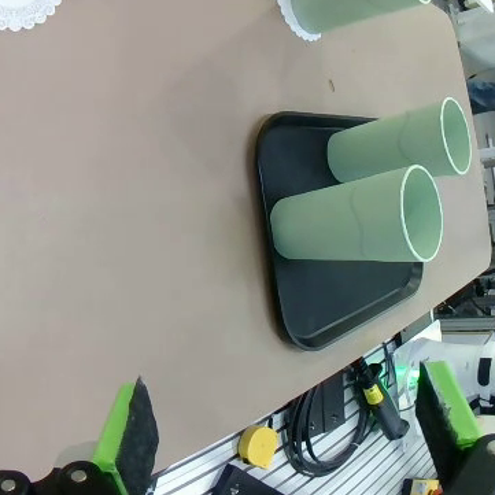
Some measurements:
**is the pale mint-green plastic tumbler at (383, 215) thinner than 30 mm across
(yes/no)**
No

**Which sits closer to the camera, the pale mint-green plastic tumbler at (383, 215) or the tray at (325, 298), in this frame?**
The pale mint-green plastic tumbler

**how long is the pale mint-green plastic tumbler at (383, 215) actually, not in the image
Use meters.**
About 0.169 m

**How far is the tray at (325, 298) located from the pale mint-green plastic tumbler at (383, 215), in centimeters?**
About 19.1 cm

